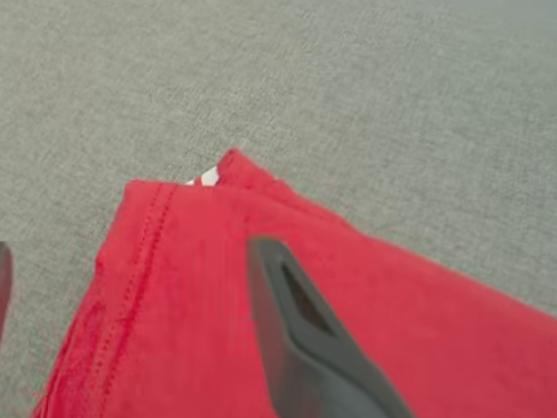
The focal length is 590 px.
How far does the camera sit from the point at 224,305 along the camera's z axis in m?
0.179

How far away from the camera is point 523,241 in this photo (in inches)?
10.29

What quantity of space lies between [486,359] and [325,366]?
0.362ft

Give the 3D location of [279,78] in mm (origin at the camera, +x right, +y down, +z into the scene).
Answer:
(0, -63, 301)

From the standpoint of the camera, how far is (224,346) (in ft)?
0.568

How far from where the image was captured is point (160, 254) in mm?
183

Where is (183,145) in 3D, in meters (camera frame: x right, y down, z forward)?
(-0.041, -0.028, 0.263)

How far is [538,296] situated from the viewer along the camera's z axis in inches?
9.67

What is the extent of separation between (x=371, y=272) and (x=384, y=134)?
4.28 inches

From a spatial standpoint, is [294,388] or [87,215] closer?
[294,388]

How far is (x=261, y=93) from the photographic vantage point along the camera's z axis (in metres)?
0.293

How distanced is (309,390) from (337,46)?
0.870 feet

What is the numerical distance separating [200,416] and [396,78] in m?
0.208

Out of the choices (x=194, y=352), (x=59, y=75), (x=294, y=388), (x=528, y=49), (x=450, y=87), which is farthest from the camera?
(x=528, y=49)

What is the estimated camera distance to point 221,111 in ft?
0.919

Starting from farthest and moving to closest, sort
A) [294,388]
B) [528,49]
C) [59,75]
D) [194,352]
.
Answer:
[528,49] > [59,75] > [194,352] > [294,388]

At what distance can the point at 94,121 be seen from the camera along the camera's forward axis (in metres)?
0.265

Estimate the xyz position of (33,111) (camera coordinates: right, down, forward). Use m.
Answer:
(-0.112, -0.046, 0.262)

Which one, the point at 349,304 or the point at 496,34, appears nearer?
the point at 349,304

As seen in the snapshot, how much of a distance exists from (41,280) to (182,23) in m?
0.171

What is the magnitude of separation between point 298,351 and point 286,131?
196 mm

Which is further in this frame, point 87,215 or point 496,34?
point 496,34

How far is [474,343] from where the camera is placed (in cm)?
18.6
